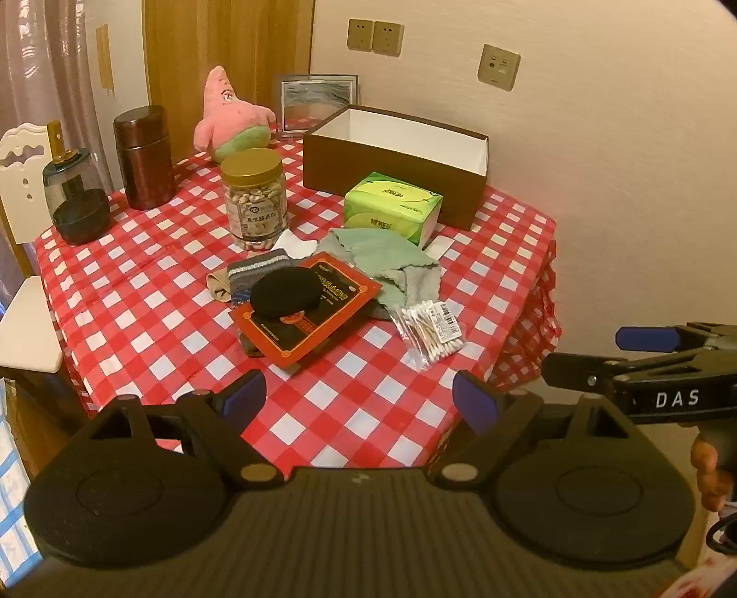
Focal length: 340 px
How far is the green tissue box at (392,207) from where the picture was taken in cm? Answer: 49.4 cm
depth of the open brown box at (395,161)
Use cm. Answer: 55.9 cm
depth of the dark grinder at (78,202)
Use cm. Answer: 45.5 cm
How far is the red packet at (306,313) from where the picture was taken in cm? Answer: 39.8 cm
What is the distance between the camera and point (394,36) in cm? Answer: 67.3 cm
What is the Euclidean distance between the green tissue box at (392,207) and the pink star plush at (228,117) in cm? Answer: 44.3 cm
